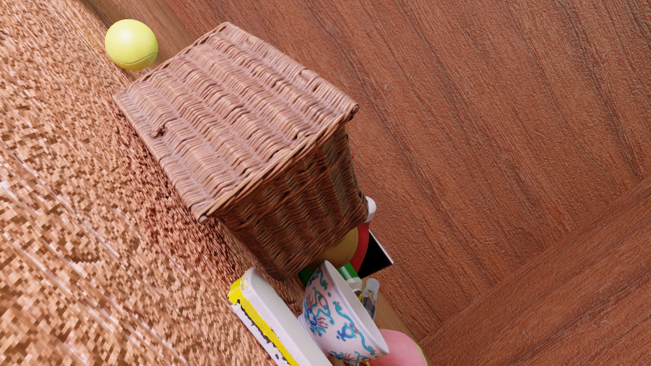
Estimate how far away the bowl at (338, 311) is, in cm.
61.8
